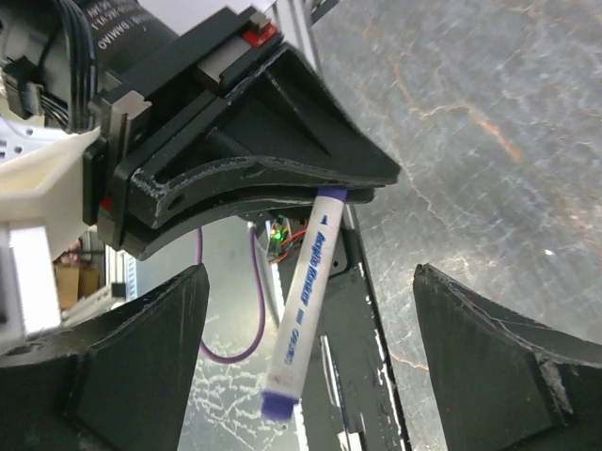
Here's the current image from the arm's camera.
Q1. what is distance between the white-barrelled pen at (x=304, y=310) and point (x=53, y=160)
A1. Roughly 9.5 centimeters

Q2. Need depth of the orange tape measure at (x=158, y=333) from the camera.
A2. Orange tape measure not visible

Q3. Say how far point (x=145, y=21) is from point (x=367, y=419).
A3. Roughly 37.4 centimeters

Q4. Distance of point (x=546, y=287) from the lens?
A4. Roughly 30.3 centimeters

